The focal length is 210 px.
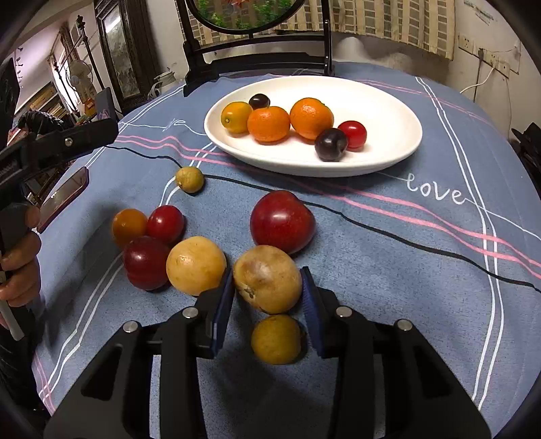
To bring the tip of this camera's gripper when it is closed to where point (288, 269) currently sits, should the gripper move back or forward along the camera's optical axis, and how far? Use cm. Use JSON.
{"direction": "back", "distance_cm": 2.9}

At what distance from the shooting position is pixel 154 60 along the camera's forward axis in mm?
1019

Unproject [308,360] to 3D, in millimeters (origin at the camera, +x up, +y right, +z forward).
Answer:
(-78, 22, 95)

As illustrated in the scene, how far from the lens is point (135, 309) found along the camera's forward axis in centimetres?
12.2

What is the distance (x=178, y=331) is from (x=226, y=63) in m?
0.550

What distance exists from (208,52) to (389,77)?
17.16 inches

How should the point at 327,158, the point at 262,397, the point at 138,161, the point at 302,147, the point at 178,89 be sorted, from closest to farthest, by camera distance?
1. the point at 262,397
2. the point at 327,158
3. the point at 302,147
4. the point at 138,161
5. the point at 178,89

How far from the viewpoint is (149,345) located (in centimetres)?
6.1

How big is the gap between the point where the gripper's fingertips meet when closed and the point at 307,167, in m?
0.079

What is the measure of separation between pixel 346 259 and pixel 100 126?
0.596 feet

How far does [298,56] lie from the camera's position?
339 mm

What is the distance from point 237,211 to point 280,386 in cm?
13.2

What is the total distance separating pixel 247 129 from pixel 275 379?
8.97 inches

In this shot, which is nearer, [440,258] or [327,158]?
[440,258]

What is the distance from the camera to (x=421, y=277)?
10.7 cm

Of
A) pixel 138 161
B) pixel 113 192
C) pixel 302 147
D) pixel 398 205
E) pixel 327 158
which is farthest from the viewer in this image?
pixel 138 161

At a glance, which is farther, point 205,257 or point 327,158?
point 327,158

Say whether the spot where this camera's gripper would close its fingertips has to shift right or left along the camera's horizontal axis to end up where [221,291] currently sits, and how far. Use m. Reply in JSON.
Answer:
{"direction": "left", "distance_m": 0.024}

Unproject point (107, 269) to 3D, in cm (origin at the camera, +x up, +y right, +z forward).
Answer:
(-4.6, -14.8, 14.5)

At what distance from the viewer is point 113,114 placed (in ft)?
4.291

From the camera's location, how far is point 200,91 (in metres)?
0.406

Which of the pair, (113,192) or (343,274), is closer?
(343,274)

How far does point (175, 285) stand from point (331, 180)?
0.482 ft

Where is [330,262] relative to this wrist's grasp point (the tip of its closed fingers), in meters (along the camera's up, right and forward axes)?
(0.009, 0.039, 0.000)

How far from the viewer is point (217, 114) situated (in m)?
0.231

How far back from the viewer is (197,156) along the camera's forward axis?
223 millimetres

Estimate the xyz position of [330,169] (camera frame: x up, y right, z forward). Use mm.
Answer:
(36, 43, 136)
